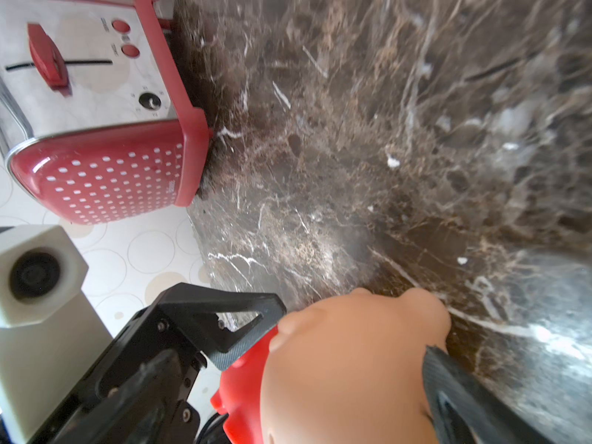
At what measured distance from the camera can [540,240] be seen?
0.307 ft

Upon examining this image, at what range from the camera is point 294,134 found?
0.192 m

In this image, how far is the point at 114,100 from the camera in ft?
0.822

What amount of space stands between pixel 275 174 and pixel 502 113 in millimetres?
169

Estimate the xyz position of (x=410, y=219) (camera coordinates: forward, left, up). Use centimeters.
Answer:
(13.5, -6.3, 0.1)

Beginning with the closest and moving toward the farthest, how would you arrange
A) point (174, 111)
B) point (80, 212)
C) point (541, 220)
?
point (541, 220) → point (174, 111) → point (80, 212)

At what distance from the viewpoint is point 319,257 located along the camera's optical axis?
0.217 metres

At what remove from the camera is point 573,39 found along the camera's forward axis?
7.3 cm

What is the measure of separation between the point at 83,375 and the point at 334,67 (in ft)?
0.688

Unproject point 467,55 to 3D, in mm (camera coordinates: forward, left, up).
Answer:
(94, -66, 60)

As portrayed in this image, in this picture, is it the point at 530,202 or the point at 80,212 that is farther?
the point at 80,212

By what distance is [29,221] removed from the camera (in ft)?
1.669

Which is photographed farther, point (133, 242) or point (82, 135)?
point (133, 242)

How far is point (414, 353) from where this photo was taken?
114mm

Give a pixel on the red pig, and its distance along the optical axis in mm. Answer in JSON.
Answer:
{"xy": [242, 392], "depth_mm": 228}

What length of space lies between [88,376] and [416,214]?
0.191 m

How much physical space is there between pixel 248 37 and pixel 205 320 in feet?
0.671

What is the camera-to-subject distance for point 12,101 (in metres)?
0.224
